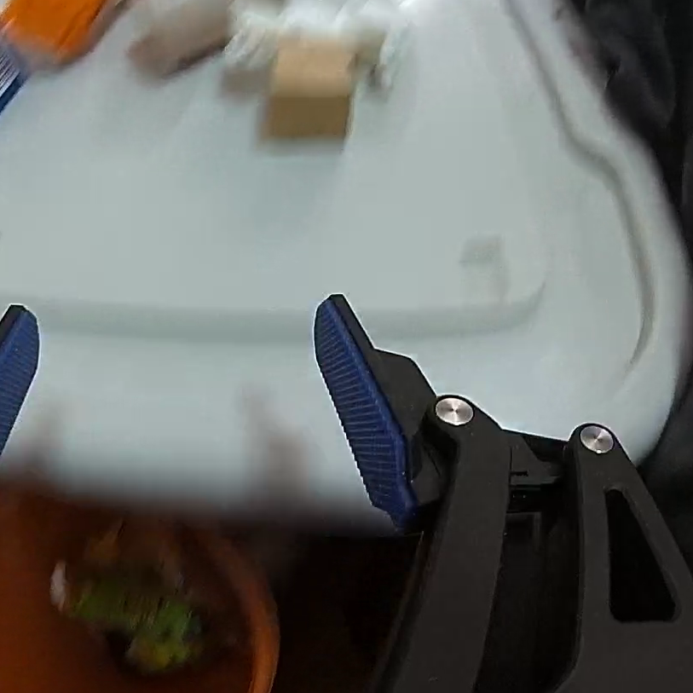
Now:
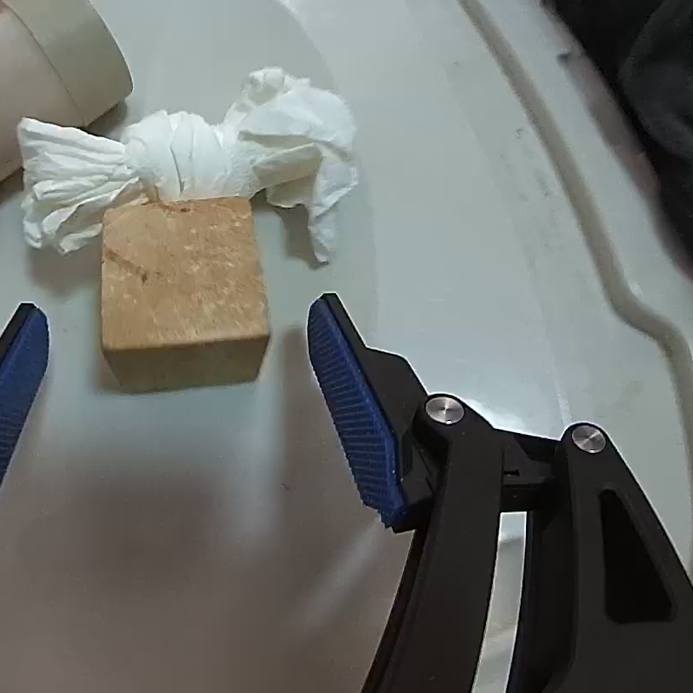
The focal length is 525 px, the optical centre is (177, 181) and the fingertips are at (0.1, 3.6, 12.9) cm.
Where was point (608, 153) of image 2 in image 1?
[576, 66]
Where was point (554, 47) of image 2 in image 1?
[553, 4]
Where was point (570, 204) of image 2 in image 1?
[546, 90]
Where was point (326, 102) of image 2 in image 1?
[391, 9]
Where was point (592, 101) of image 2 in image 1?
[571, 37]
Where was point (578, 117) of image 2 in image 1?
[560, 46]
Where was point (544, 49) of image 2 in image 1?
[543, 5]
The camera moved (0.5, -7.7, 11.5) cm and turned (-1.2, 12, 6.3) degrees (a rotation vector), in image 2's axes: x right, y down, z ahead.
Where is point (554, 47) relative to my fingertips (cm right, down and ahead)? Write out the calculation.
In image 1: (553, 4)
Lens distortion: too large to triangulate
Depth: about 16.6 cm
Right of the camera: about 15.2 cm
Down from the camera: about -5.4 cm
Offset = (right, down, depth) - fingertips = (15.2, -5.4, 16.6) - (0.1, 3.6, 12.9) = (15.1, -9.0, 3.7) cm
Between the fingers? no
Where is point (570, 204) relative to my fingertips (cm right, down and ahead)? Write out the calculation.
In image 1: (546, 90)
Lens distortion: too large to triangulate
Depth: about 13.8 cm
Right of the camera: about 13.0 cm
Down from the camera: about 0.7 cm
Offset = (right, down, depth) - fingertips = (13.0, 0.7, 13.8) - (0.1, 3.6, 12.9) = (12.9, -2.9, 0.9) cm
Between the fingers? no
